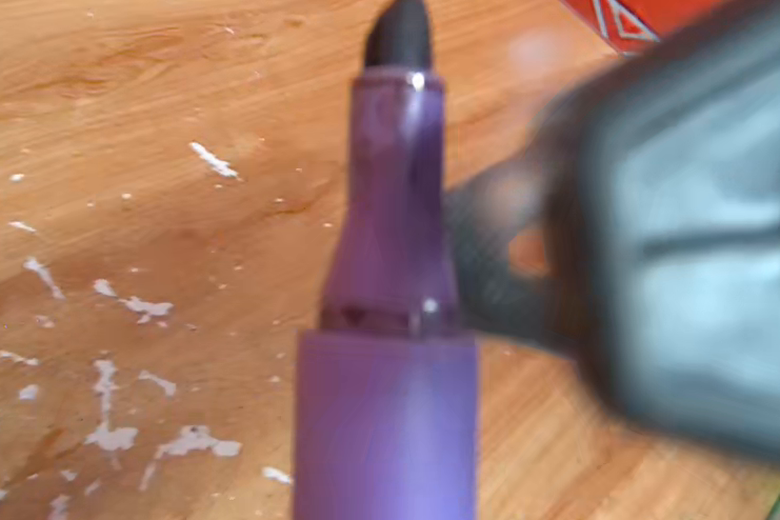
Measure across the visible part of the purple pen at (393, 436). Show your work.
Actual span: about 1.3 cm
Endpoints: (296, 434), (475, 439)
Span in pixels = sqrt((475 - 296)^2 + (439 - 434)^2) = 179 px
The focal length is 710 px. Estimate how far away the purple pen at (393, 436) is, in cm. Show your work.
Depth = focal length * actual span / span in pixels = 710 * 1.3 / 179 = 5.2 cm
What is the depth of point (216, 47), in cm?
41.9
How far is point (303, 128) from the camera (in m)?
0.402
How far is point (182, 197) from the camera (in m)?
0.343
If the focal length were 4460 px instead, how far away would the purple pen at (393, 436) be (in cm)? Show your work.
Depth = focal length * actual span / span in pixels = 4460 * 1.3 / 179 = 32.4 cm
